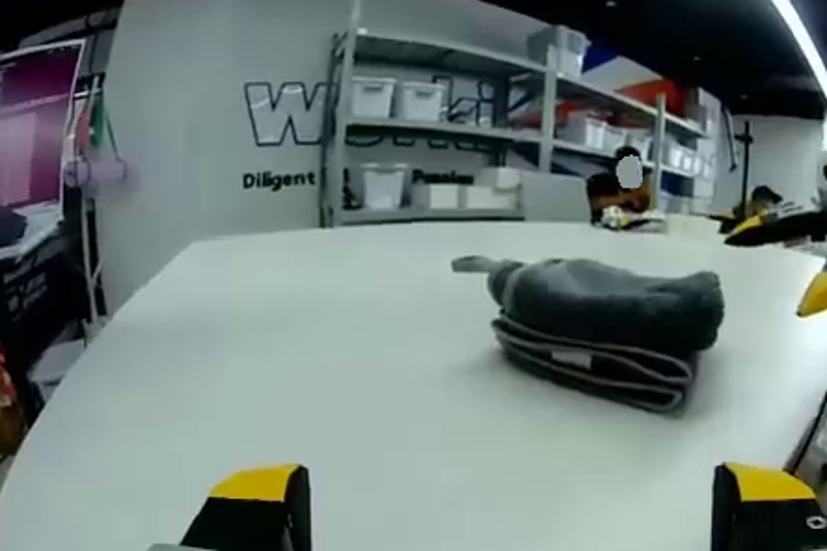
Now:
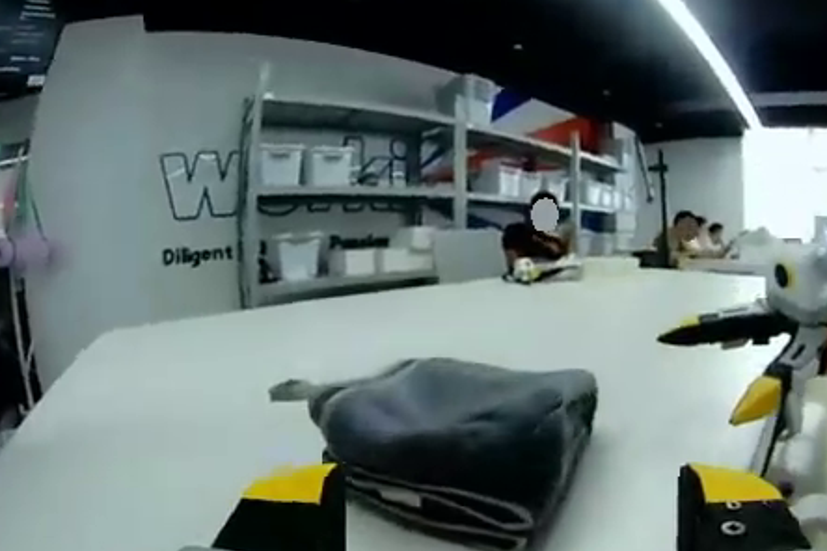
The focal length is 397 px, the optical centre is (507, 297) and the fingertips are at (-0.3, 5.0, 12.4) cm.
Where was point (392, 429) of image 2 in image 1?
[582, 292]
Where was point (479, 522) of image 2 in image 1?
[644, 377]
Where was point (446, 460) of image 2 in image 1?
[626, 321]
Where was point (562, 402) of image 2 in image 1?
[720, 283]
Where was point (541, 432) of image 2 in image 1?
[706, 301]
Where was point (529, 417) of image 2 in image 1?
[696, 291]
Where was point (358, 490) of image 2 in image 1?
[530, 353]
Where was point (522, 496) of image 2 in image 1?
[685, 354]
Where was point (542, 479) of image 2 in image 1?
[702, 341]
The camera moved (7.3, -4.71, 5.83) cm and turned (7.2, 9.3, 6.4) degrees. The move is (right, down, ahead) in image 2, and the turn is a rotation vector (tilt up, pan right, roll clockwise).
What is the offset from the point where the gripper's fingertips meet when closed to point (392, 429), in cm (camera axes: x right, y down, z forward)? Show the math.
In image 1: (582, 292)
Lens distortion: too large to triangulate
Depth by eye: about 22.2 cm
Right of the camera: about -7.0 cm
Down from the camera: about 7.9 cm
Offset = (right, down, depth) - fingertips = (-7.0, 7.9, 22.2) - (-0.3, 5.0, 12.4) = (-6.7, 2.9, 9.8) cm
Would closing now pinch that exact spot? no
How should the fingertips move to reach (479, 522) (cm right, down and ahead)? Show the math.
In image 1: (644, 377)
Lens distortion: too large to triangulate
Depth by eye: about 19.2 cm
Right of the camera: about -1.6 cm
Down from the camera: about 12.3 cm
Offset = (right, down, depth) - fingertips = (-1.6, 12.3, 19.2) - (-0.3, 5.0, 12.4) = (-1.3, 7.3, 6.8) cm
Would closing now pinch that exact spot? no
